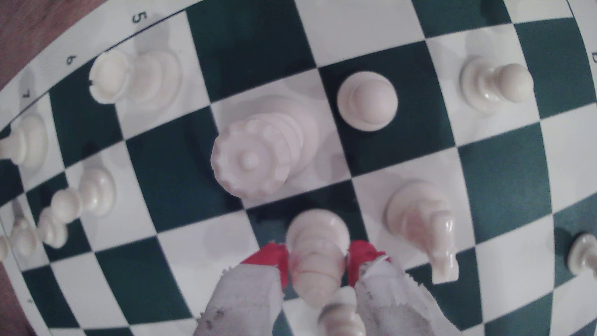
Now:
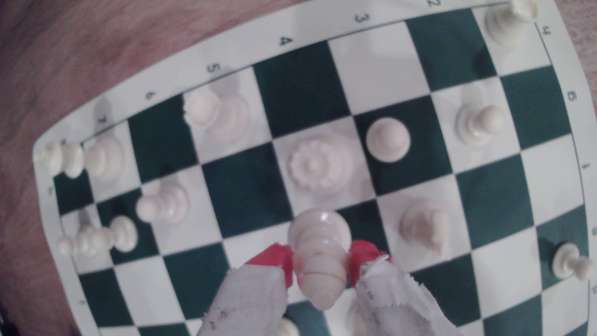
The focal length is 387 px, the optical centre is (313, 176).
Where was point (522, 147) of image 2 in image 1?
[542, 115]
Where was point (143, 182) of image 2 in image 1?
[66, 166]
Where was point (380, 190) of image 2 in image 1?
[357, 169]
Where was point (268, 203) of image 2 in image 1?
[209, 187]
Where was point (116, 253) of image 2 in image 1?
[50, 249]
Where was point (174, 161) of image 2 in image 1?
[97, 137]
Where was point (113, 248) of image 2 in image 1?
[45, 244]
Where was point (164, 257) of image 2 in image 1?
[96, 254]
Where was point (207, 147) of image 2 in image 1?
[131, 118]
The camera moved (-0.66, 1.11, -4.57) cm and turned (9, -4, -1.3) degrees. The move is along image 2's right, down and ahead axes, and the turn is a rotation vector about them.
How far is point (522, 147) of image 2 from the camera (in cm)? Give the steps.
Match in image 1: (542, 115)
Lens distortion: too large to triangulate
Depth by eye ≈ 15.9 cm
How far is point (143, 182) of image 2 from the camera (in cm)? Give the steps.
Match in image 1: (66, 166)
Lens distortion: too large to triangulate
Depth by eye ≈ 18.2 cm
